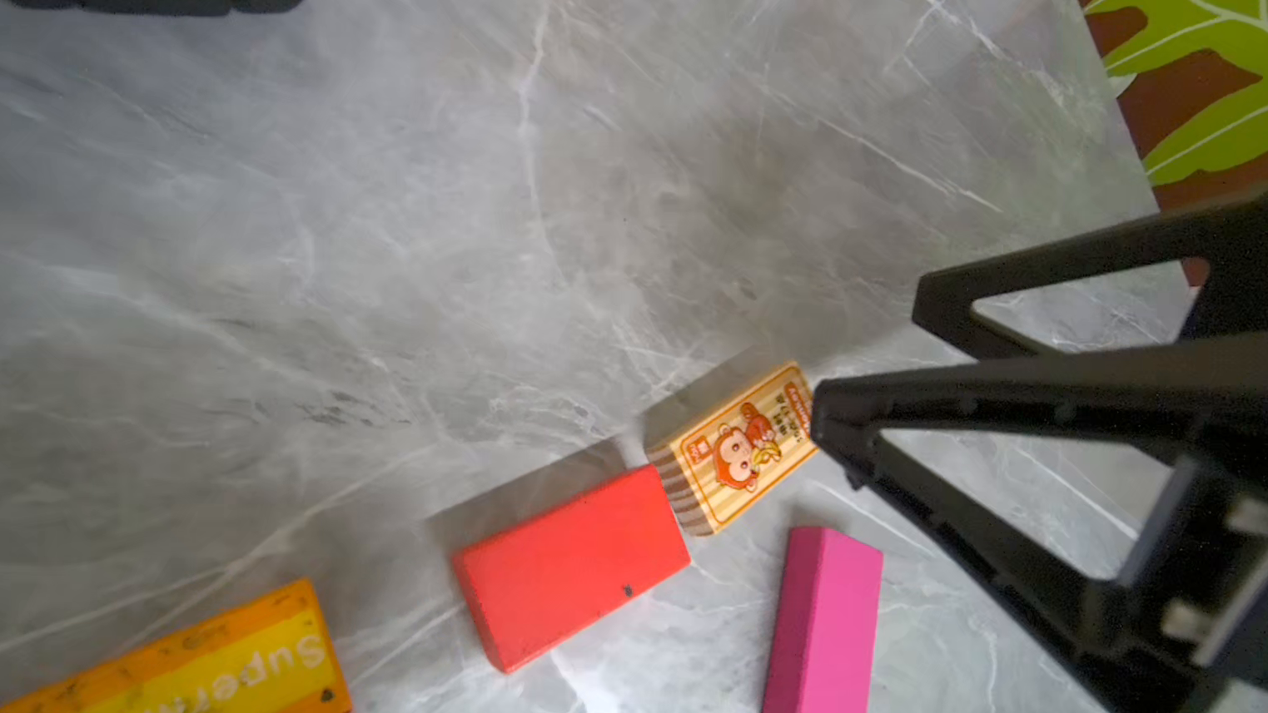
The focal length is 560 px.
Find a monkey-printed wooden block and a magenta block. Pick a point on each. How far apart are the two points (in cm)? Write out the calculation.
Monkey-printed wooden block: at (739, 449), depth ≈ 17.2 cm
Magenta block: at (817, 688), depth ≈ 17.0 cm
Offset in the image plane ≈ 7.2 cm
Depth offset = 17.2 − 17.0 = 0.2 cm
Total distance = √(offset in the image plane² + depth offset²) = √(7.2² + 0.2²) = 7.2 cm
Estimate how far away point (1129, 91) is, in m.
0.397
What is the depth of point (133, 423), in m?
0.126
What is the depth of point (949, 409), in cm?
11.1
